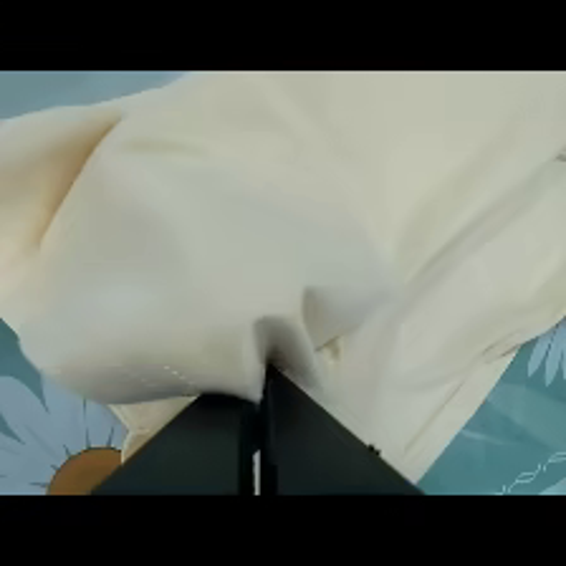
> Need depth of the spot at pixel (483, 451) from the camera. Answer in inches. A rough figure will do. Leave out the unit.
15
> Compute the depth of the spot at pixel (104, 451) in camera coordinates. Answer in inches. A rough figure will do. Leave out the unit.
10
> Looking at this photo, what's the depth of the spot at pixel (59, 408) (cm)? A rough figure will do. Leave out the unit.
23
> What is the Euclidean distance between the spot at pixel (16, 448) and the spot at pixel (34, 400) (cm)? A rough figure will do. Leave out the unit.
2
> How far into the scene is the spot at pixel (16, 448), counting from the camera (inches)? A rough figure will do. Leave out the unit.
9
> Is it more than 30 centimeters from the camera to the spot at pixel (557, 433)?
Yes.
